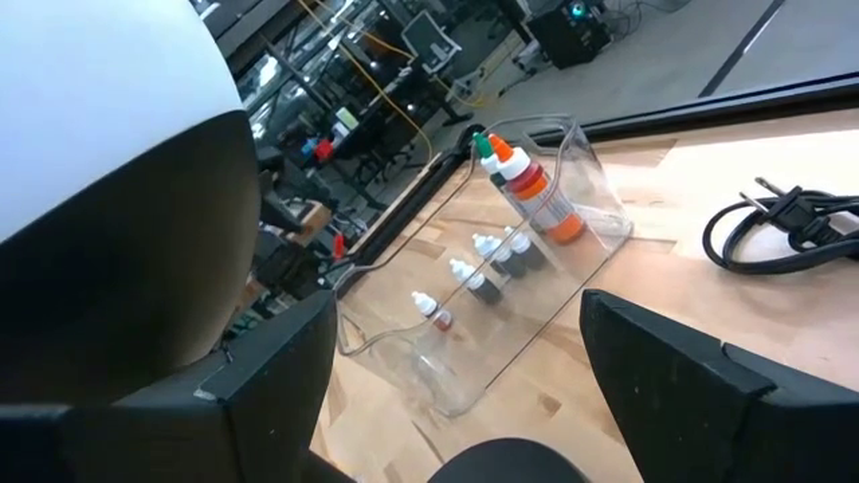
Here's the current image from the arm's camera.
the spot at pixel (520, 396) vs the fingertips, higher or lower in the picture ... lower
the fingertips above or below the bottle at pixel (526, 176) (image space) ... below
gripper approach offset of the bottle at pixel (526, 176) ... 27 cm
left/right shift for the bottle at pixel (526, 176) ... right 7 cm
